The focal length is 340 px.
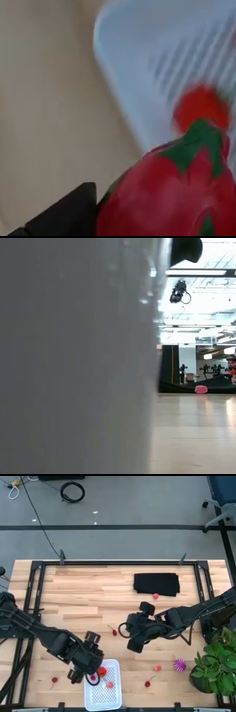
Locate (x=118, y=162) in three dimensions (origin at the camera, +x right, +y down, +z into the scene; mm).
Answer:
(1, 37, 279)

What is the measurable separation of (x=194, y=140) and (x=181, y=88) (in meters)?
0.175

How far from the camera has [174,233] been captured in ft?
0.281

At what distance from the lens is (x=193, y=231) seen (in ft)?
0.283

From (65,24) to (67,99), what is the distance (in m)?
0.062

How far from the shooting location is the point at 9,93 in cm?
29.9

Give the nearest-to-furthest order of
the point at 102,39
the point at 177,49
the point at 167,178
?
the point at 167,178 → the point at 102,39 → the point at 177,49

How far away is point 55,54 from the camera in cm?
29.3

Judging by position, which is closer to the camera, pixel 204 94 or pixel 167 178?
pixel 167 178

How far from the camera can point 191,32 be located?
0.270m

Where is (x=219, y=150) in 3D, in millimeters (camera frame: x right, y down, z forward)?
(30, 10, 100)

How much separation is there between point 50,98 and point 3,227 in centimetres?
11.9

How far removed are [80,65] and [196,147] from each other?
0.206 metres

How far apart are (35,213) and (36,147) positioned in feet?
0.183

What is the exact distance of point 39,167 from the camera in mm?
291

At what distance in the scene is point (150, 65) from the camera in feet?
0.899

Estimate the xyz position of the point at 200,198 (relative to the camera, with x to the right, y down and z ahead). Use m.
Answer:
(0.022, 0.022, 0.089)

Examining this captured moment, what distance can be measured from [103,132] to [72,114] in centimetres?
3.1

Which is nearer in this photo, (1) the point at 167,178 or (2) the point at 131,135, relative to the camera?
(1) the point at 167,178

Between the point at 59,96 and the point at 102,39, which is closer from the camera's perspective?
the point at 102,39

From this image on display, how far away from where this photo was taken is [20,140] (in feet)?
0.969

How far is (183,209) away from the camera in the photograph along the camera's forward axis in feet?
0.287

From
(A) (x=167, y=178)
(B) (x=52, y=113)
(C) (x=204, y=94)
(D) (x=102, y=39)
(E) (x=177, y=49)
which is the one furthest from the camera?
(B) (x=52, y=113)
